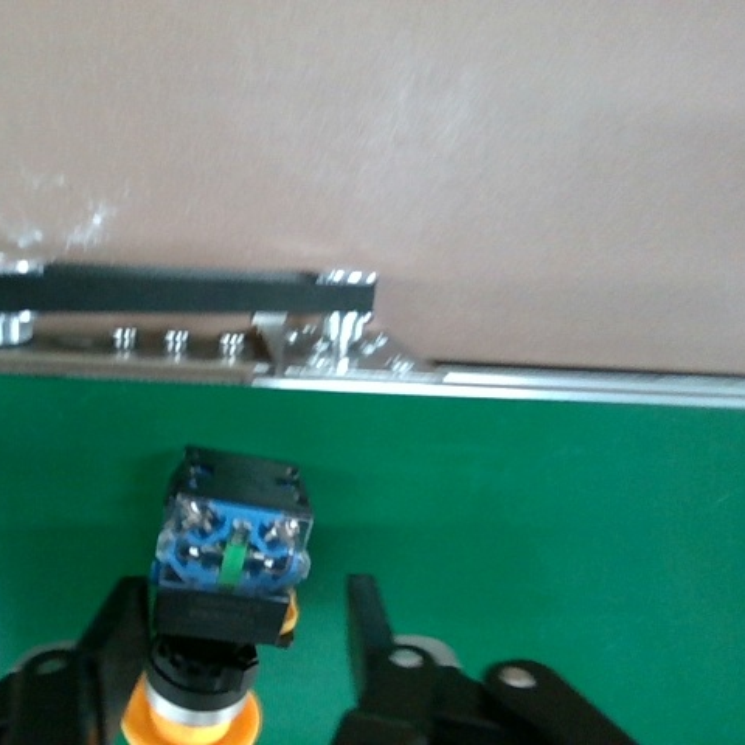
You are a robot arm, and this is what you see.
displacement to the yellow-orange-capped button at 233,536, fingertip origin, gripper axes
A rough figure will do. Left 0 cm; up 3 cm; back 3 cm.
